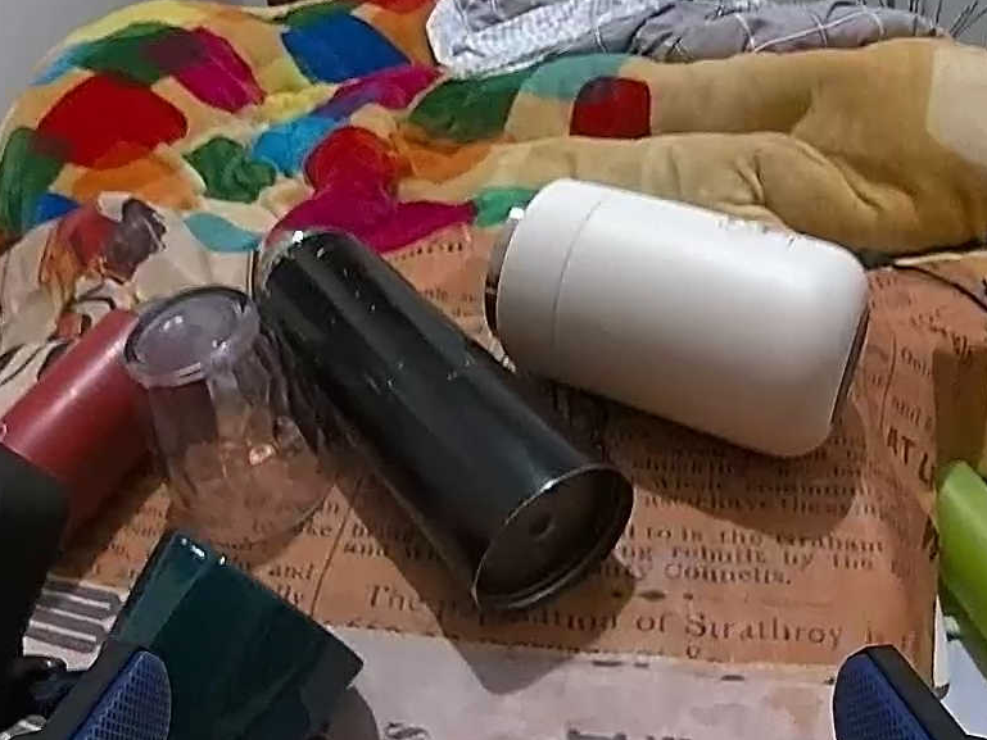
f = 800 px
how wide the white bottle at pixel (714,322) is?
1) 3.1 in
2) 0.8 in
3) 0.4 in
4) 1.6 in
1
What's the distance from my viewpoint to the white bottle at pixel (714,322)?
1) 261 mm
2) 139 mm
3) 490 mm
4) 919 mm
1
